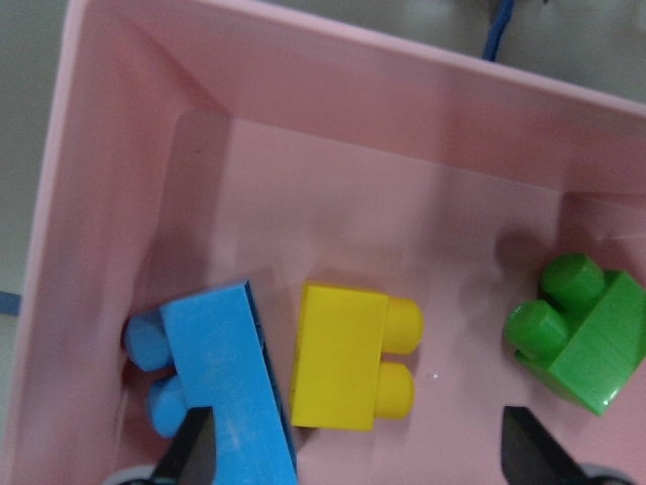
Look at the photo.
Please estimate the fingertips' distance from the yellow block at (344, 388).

I estimate 0.083 m.

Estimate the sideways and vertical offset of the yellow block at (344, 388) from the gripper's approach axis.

Shift 0.003 m to the left and 0.026 m down.

